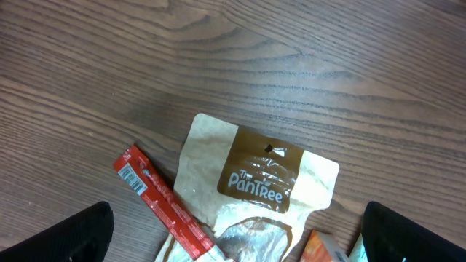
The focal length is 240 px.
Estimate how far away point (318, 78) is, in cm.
22.9
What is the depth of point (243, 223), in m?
0.224
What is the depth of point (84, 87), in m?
0.225
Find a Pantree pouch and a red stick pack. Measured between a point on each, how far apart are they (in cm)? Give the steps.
Pantree pouch: at (263, 175), depth ≈ 22.1 cm
Red stick pack: at (157, 200), depth ≈ 22.7 cm
Gap in the image plane ≈ 10.4 cm
Depth gap = 22.7 - 22.1 = 0.6 cm
Distance = √(gap in the image plane² + depth gap²) = √(10.4² + 0.6²) = 10.4 cm
